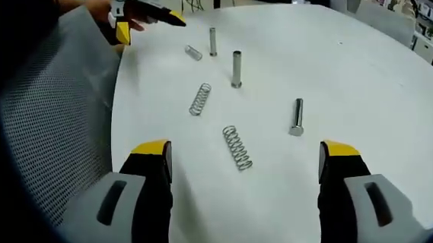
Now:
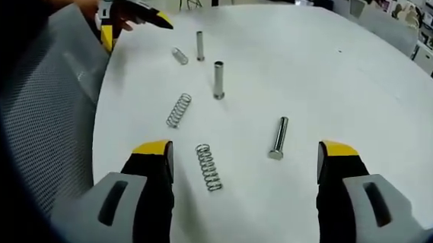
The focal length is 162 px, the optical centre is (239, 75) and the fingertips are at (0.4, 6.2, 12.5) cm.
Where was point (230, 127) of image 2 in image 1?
[250, 111]
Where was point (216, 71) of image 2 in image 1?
[234, 60]
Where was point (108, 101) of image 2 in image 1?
[124, 98]
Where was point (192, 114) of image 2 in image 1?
[213, 102]
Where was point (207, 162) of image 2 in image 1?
[234, 143]
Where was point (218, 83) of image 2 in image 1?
[236, 72]
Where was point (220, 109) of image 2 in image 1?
[239, 97]
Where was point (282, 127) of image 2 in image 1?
[298, 107]
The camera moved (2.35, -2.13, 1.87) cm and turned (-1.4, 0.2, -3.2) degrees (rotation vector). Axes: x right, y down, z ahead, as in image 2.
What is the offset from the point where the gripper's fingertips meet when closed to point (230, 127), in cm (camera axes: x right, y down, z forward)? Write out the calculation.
Match in image 1: (250, 111)
Lens distortion: small
With the camera's turn undone = (250, 111) rotated by (1.4, -0.2, 3.2) degrees = (247, 107)
Shift in y = 107 − 127 = -20 px
Pixels from centre = 107 − 75 = 32 px
Depth = (focal length × move down − pixels from centre × move ahead) / shift = (162 × (-2.13) − 32 × 1.87) / (-20) = (-345.06 − 59.84) / (-20) = -404.9 / (-20) = 20.2 cm
Right of the camera ≈ -1.2 cm
Down from the camera ≈ 6.8 cm
From the fingertips = (right, down, depth) − fingertips = (-1.2, 6.8, 20.2) − (0.4, 6.2, 12.5) = (-1.6, 0.6, 7.7) cm
Between the fingers? no
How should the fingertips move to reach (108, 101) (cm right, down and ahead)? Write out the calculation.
Match in image 1: (124, 98)
Lens distortion: too large to triangulate
Depth by eye ≈ 20.1 cm
Right of the camera ≈ -21.8 cm
Down from the camera ≈ 4.4 cm
From the fingertips = (right, down, depth) − fingertips = (-21.8, 4.4, 20.1) − (0.4, 6.2, 12.5) = (-22.2, -1.8, 7.6) cm
Between the fingers? no
